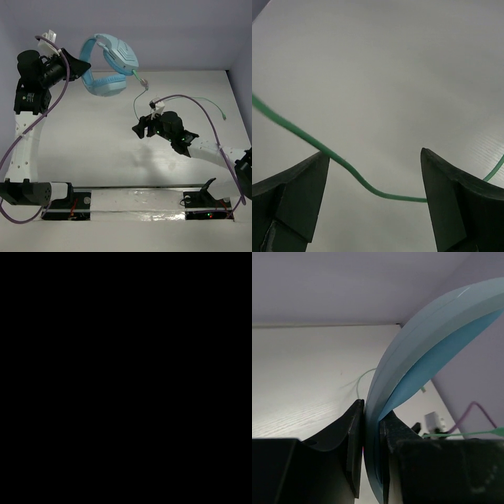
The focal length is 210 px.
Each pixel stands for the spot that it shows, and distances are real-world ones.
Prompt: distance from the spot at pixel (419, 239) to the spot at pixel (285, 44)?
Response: roughly 17.1 inches

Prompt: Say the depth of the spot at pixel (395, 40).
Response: roughly 13.4 inches

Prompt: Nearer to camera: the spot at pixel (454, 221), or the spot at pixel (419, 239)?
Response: the spot at pixel (454, 221)

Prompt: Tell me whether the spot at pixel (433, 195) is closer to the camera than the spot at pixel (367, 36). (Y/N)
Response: Y

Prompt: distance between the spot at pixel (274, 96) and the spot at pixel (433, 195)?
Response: roughly 14.7 inches

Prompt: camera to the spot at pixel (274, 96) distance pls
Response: roughly 15.6 inches

